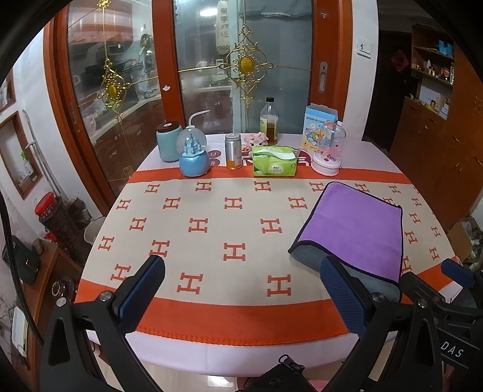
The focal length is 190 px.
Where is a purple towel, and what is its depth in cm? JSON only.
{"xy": [351, 225], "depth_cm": 41.7}
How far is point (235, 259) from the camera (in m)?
0.374
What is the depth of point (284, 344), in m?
0.243
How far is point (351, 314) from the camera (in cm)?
6.8
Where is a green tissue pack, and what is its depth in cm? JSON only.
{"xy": [272, 161], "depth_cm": 53.6}
